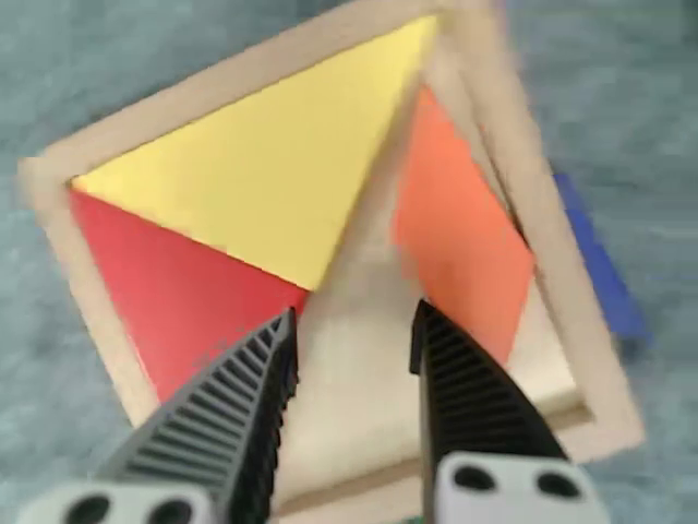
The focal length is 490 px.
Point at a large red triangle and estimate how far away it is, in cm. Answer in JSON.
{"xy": [185, 299], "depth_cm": 13.3}
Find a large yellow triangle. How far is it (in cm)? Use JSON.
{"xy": [260, 179], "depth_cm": 12.4}
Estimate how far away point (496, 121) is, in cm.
11.7
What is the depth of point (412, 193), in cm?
12.2
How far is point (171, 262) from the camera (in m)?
0.132
